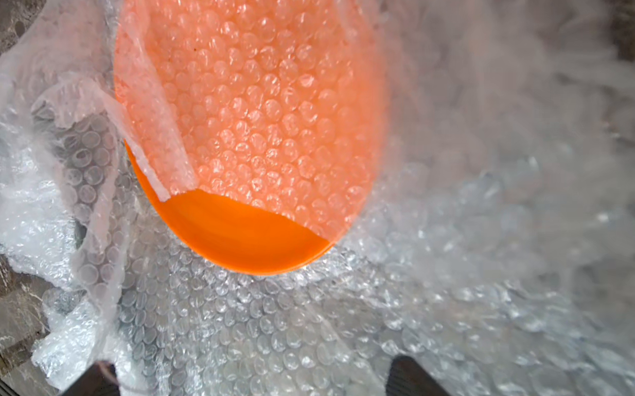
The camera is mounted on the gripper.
Query: For the log: distance between the spot at pixel column 580, row 25 and the spot at pixel column 522, row 171 in inches?
Result: About 1.7 in, straight-line.
Query: If you measured from the camera, would the spot at pixel column 580, row 25 or the spot at pixel column 358, row 264 be closer?
Result: The spot at pixel column 580, row 25, I think.
Query: Let me know the depth of the spot at pixel column 251, row 350. Answer in inches.
Result: It's 8.5 in away.
Query: Where along the depth axis is the spot at pixel column 522, row 171, counting from the camera in inches?
Result: Maybe 5.1 in.
Query: How far is the spot at pixel column 269, row 100 from me, looking through this camera in inches?
Result: 5.7 in.
